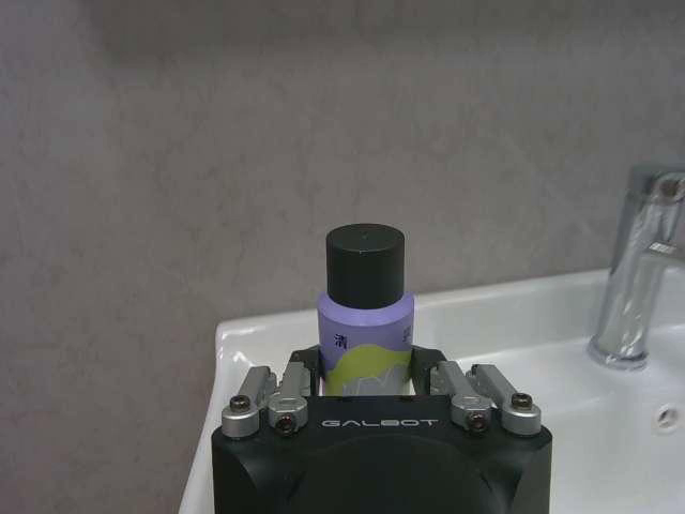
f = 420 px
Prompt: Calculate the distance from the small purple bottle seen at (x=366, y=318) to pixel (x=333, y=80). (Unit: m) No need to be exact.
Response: Roughly 0.27 m.

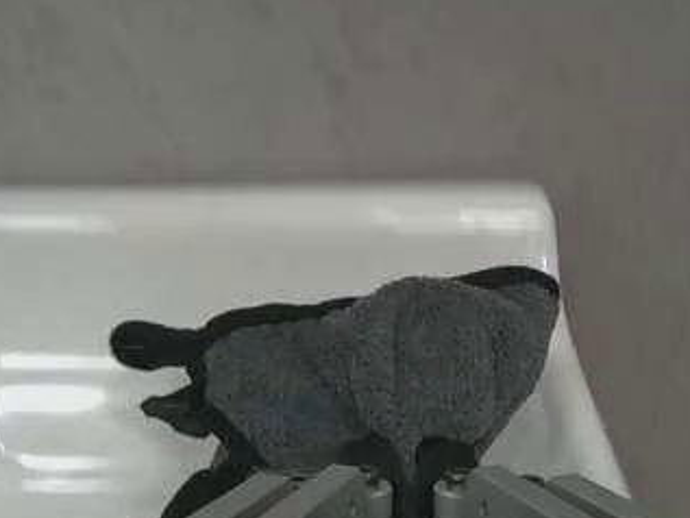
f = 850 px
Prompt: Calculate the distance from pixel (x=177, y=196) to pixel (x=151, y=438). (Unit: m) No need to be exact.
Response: Roughly 0.09 m.

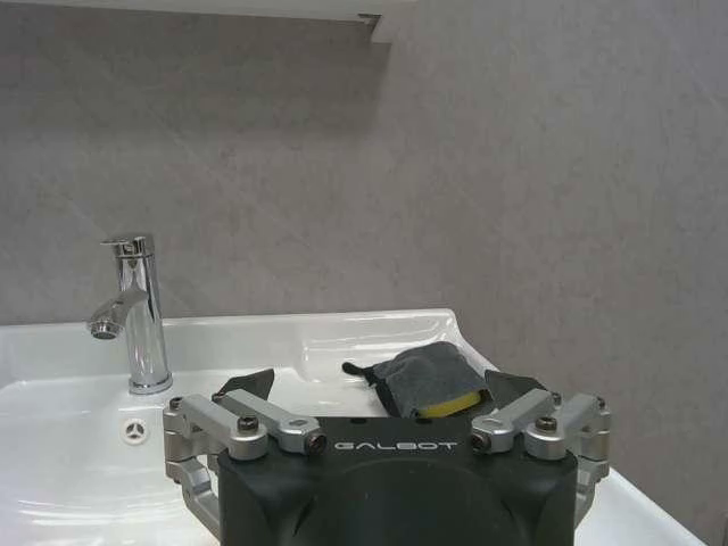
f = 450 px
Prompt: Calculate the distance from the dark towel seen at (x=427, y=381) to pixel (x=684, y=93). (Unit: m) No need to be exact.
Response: Roughly 0.60 m.

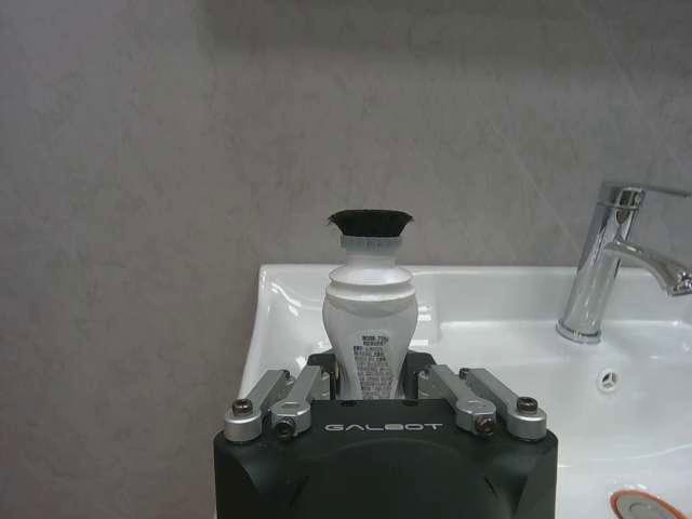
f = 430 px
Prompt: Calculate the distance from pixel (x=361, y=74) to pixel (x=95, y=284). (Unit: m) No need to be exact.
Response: Roughly 0.39 m.

